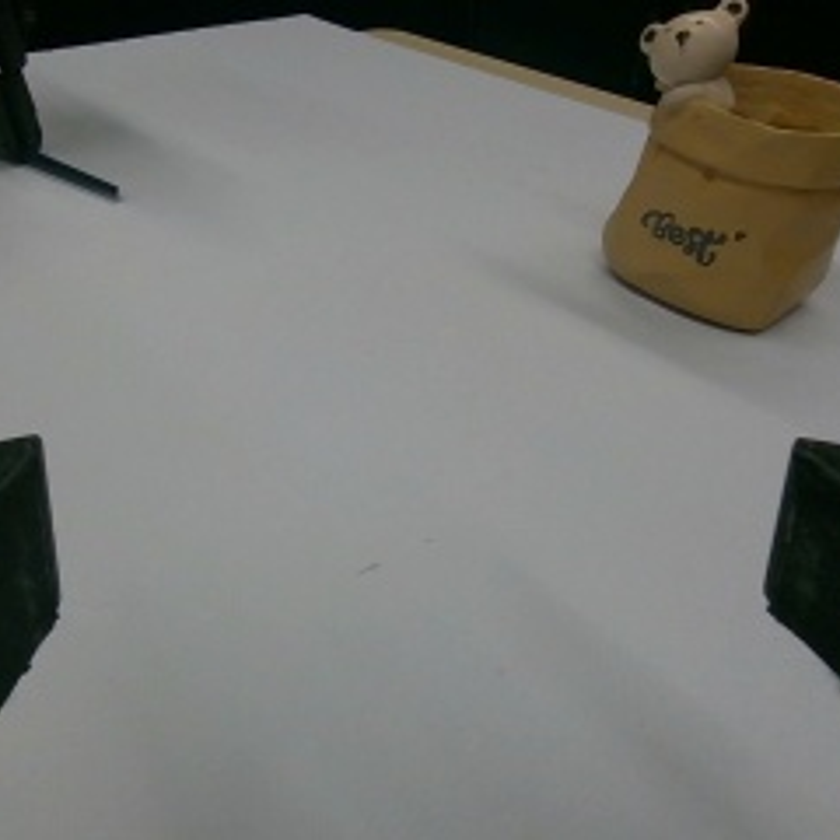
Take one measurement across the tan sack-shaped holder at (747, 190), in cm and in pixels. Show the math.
Actual size: about 10.1 cm
Edges: (662, 304), (776, 67)
Apparent size = sqrt((776 - 662)^2 + (304 - 67)^2) = 263 px
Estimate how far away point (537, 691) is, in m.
0.171
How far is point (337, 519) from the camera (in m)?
0.211
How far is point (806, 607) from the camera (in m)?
0.089
